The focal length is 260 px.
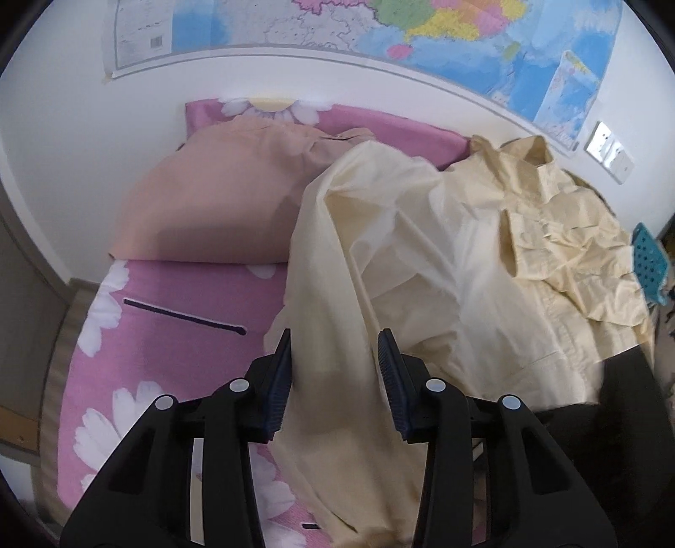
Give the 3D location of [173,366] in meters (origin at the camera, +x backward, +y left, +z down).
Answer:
(-0.157, 0.125, 0.068)

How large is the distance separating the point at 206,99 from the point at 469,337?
0.496 m

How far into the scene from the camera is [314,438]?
121 mm

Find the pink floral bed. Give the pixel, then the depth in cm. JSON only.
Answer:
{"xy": [168, 337], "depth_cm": 16.8}

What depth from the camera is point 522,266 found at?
0.843 feet

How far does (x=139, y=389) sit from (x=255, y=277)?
13.7 cm

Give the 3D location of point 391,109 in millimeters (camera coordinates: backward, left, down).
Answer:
(-358, -83, -267)

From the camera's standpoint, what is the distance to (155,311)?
0.176 m

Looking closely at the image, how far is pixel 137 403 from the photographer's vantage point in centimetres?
13.4

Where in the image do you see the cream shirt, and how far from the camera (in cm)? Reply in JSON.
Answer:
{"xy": [443, 269], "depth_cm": 19.7}

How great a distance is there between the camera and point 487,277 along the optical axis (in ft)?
0.758

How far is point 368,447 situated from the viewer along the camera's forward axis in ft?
0.395

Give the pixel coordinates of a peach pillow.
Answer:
(210, 202)

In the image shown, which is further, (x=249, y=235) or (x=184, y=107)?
(x=184, y=107)

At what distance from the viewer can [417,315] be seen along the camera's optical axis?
190 mm

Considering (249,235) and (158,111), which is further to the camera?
(158,111)

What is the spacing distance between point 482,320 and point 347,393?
14.1 cm

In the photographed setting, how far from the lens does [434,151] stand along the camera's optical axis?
393 mm

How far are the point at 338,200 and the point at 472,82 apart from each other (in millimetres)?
358

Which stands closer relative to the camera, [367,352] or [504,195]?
[367,352]
